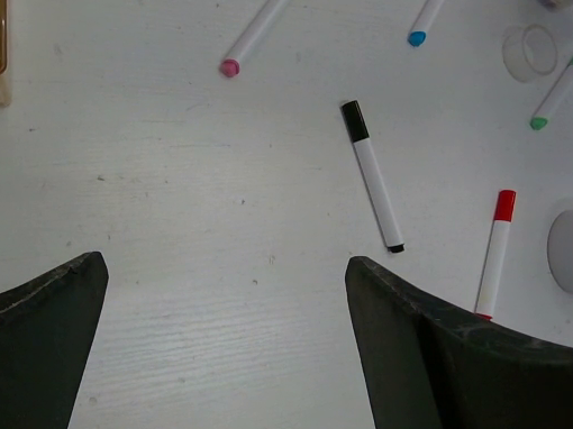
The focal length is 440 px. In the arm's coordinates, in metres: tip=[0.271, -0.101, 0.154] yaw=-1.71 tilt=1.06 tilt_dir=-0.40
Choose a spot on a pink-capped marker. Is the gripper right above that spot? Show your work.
Pink-capped marker: pixel (266, 17)
Spot straight below the gripper: (141, 267)
Gap right in the picture: about 0.082 m
Gap up in the picture: about 0.179 m
Picture right, in the arm's axes = (cos(yaw), sin(yaw)) = (cos(-1.71), sin(-1.71)) = (-0.139, -0.990)
Picture up, in the arm's axes = (-sin(yaw), cos(yaw)) = (0.990, -0.139)
Move = gap right * picture right + gap up * picture up = 0.082 * (-0.139, -0.990) + 0.179 * (0.990, -0.139) = (0.166, -0.106) m
Goal = tip + move = (0.271, -0.101) + (0.166, -0.106) = (0.437, -0.207) m
Distance to move = sqrt(0.166^2 + (-0.106)^2) = 0.197 m
Lined up (within 0.02 m)? 0.197 >= 0.02, so no
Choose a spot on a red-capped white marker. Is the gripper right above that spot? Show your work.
Red-capped white marker: pixel (507, 199)
Spot straight below the gripper: (141, 267)
Gap right in the picture: about 0.324 m
Gap up in the picture: about 0.061 m
Picture right, in the arm's axes = (cos(yaw), sin(yaw)) = (cos(-1.71), sin(-1.71)) = (-0.139, -0.990)
Picture up, in the arm's axes = (-sin(yaw), cos(yaw)) = (0.990, -0.139)
Move = gap right * picture right + gap up * picture up = 0.324 * (-0.139, -0.990) + 0.061 * (0.990, -0.139) = (0.015, -0.329) m
Goal = tip + move = (0.271, -0.101) + (0.015, -0.329) = (0.286, -0.430) m
Distance to move = sqrt(0.015^2 + (-0.329)^2) = 0.329 m
Lined up (within 0.02 m)? 0.329 >= 0.02, so no
